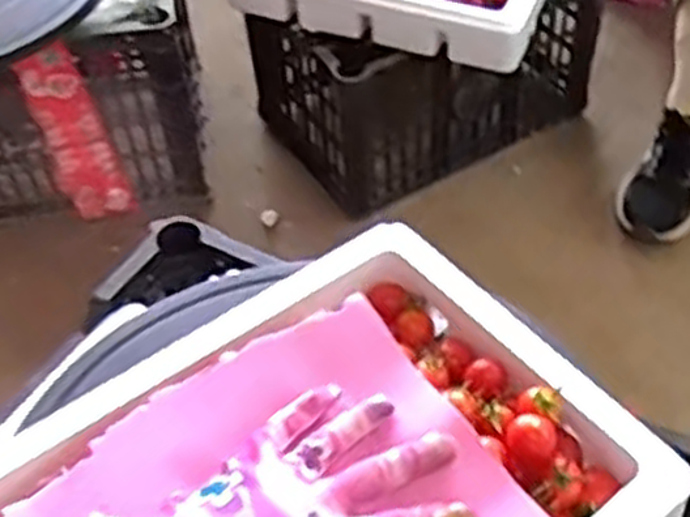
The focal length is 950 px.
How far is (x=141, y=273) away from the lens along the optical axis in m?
0.761

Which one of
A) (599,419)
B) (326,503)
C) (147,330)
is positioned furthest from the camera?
(147,330)

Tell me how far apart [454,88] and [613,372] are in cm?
39.6

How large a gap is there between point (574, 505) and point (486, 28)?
2.094 feet

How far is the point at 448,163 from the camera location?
1262 millimetres

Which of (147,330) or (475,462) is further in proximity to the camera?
(147,330)

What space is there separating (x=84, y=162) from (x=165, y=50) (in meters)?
0.182

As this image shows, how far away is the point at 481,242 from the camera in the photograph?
1.201 meters

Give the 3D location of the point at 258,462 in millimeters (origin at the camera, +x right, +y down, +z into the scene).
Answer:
(-42, 102, 480)

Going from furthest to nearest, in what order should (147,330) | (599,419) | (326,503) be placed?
(147,330), (599,419), (326,503)

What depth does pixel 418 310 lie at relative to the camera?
2.023 feet

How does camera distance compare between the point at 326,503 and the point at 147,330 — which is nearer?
the point at 326,503

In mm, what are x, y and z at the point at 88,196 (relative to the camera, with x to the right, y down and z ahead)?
(-310, -76, 1207)

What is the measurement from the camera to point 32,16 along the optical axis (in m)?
1.049

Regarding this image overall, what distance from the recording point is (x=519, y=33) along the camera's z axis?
1033mm

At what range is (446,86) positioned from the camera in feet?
3.815

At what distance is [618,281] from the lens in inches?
44.84

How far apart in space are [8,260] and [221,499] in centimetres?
84.7

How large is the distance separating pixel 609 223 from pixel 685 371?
0.773 feet

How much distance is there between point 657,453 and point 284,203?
0.794 meters

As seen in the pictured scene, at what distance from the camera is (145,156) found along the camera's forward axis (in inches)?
47.37

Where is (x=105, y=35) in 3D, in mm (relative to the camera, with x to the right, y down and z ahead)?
(-257, -242, 1070)
